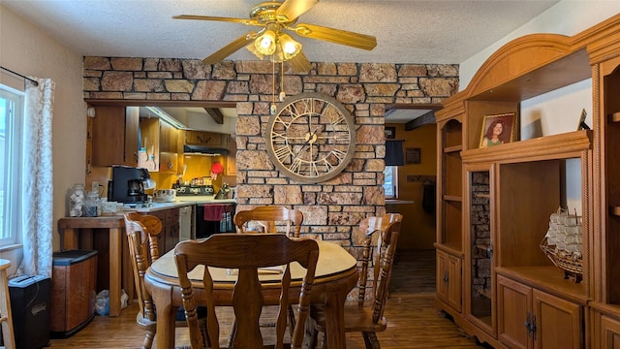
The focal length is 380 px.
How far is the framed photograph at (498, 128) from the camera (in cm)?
288.9
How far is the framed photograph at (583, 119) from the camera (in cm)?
211.1
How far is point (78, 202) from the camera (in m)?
3.43
